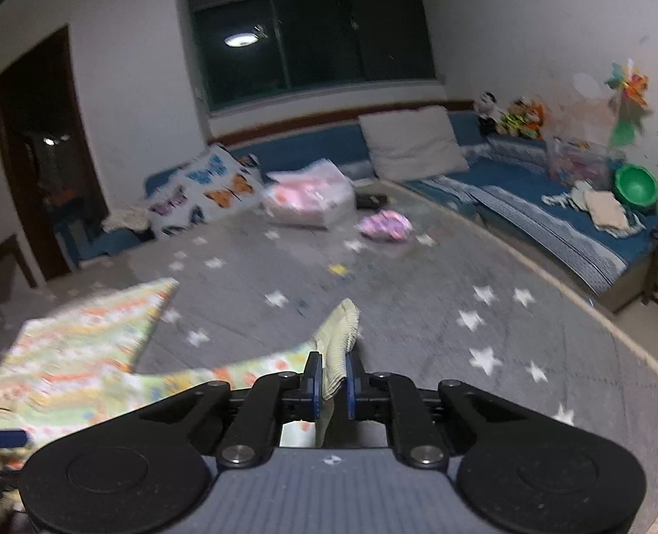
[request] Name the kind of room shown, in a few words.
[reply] A living room
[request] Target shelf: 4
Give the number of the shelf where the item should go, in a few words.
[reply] Shelf 4
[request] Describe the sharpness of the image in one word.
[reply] Blurry
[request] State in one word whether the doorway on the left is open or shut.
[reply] Open
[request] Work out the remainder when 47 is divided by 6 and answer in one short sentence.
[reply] The remainder is 5.
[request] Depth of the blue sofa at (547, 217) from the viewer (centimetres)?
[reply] About 105.4 centimeters.
